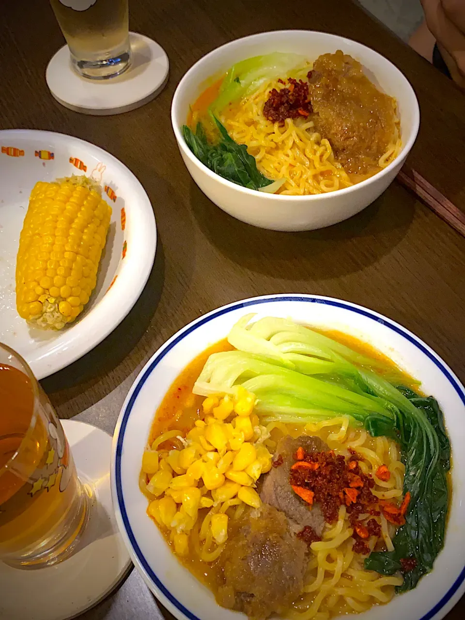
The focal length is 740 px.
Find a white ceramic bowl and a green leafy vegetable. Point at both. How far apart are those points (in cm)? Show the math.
White ceramic bowl: pixel (279, 203), depth ≈ 47.7 cm
Green leafy vegetable: pixel (357, 394), depth ≈ 45.1 cm
Gap across the image ≈ 12.9 cm
Depth gap = 47.7 - 45.1 = 2.6 cm
Straight-line distance = √(gap across the image² + depth gap²) = √(12.9² + 2.6²) = 13.2 cm
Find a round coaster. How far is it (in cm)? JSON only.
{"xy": [111, 88], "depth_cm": 62.5}
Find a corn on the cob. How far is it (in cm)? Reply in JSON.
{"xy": [59, 252], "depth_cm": 48.6}
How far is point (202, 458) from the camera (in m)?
0.419
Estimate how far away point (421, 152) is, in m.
0.569
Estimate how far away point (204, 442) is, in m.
0.426
